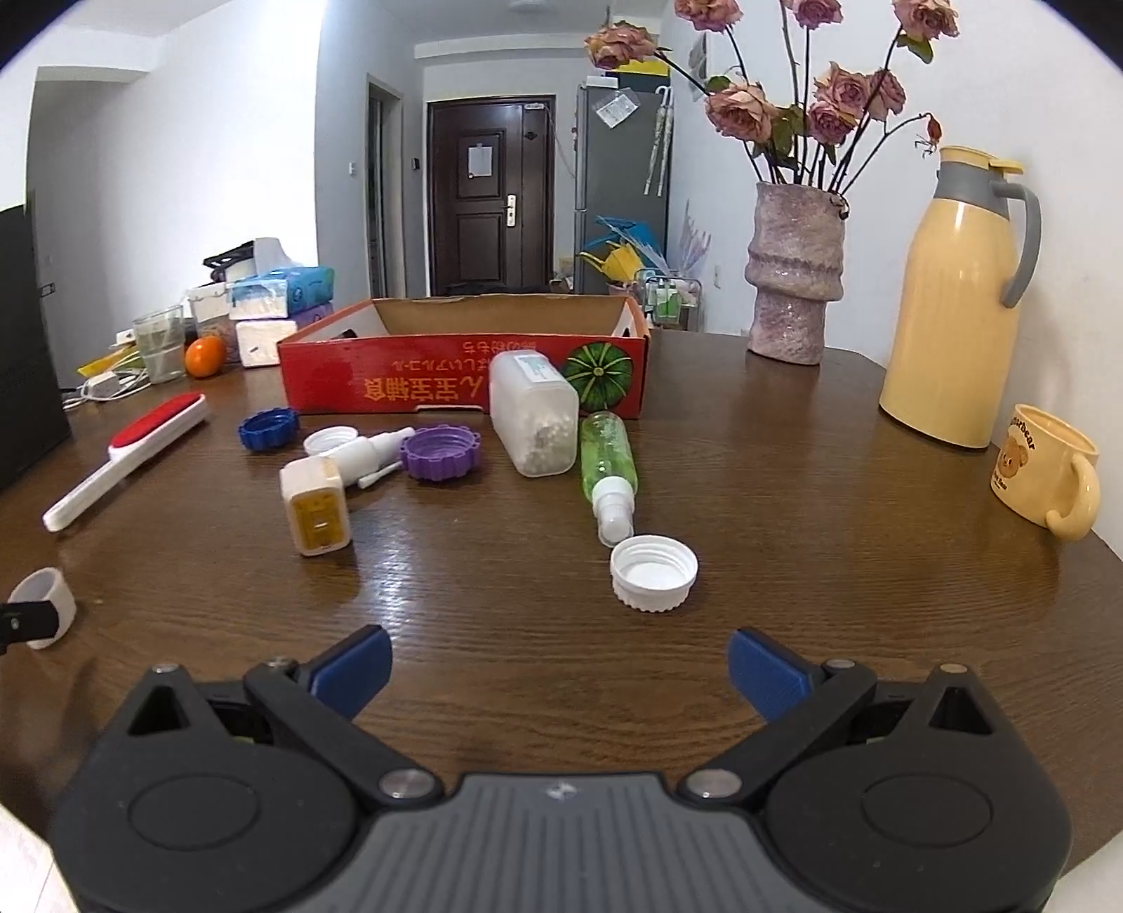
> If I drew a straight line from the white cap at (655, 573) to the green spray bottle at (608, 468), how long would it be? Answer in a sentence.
My estimate is 3.2 inches.
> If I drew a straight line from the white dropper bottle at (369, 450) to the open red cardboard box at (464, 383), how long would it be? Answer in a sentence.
My estimate is 4.8 inches.
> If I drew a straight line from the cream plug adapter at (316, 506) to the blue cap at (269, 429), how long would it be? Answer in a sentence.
My estimate is 6.6 inches.
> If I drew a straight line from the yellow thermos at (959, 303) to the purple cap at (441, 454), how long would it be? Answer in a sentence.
My estimate is 19.4 inches.
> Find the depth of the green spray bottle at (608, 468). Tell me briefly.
Estimated at 11.9 inches.
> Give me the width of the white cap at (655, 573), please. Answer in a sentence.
I'd estimate 1.6 inches.
